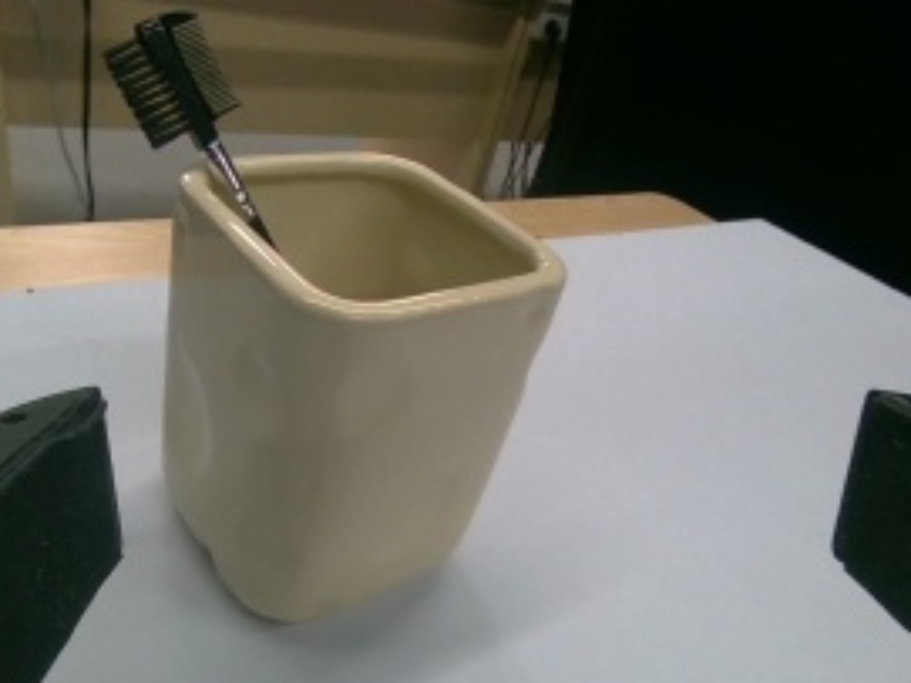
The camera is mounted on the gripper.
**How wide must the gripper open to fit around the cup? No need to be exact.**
approx. 10 centimetres

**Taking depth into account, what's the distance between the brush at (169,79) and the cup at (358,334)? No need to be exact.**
approx. 8 centimetres

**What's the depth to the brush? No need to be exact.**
approx. 16 centimetres

